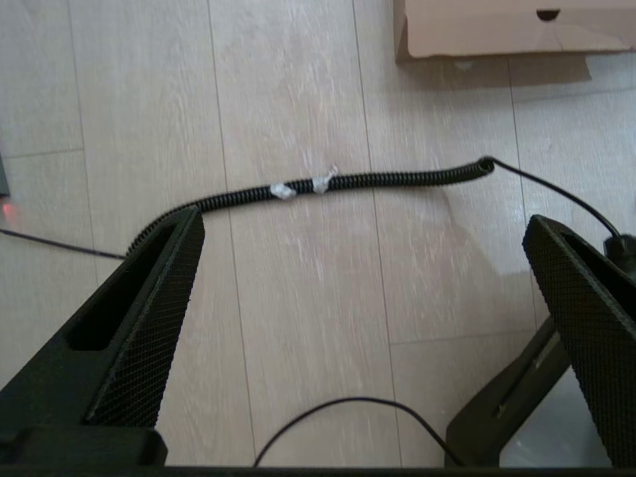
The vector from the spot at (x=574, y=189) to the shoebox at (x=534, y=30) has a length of 0.240 m.
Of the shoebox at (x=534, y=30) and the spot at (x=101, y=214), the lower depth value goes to the shoebox at (x=534, y=30).
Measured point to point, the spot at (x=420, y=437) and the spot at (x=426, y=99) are 0.492 m apart.
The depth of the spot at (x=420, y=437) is 0.621 m.
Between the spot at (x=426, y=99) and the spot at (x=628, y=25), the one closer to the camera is the spot at (x=628, y=25).
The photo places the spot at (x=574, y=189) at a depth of 0.595 m.
